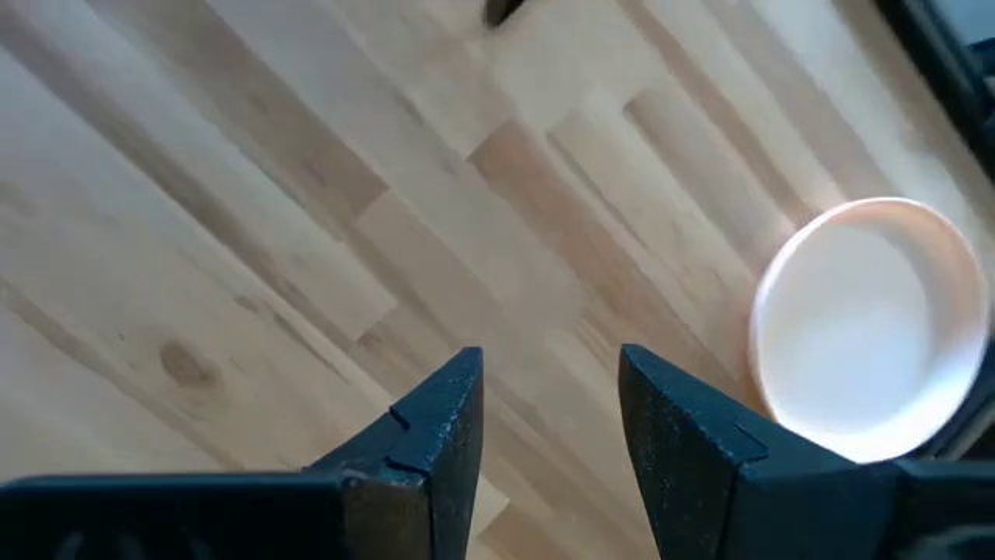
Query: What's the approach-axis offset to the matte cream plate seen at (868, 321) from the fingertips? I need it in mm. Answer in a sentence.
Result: Along the gripper's pointing direction, the matte cream plate seen at (868, 321) lies ahead of the fingertips by 238 mm.
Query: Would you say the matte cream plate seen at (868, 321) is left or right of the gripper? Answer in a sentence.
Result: Aligning the TCP with the matte cream plate seen at (868, 321) requires a shift to the right.
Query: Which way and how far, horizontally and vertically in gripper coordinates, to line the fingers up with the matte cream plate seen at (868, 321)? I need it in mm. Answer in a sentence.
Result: To center the matte cream plate seen at (868, 321) on the tool axis, the gripper moves 252 mm right and 100 mm down.
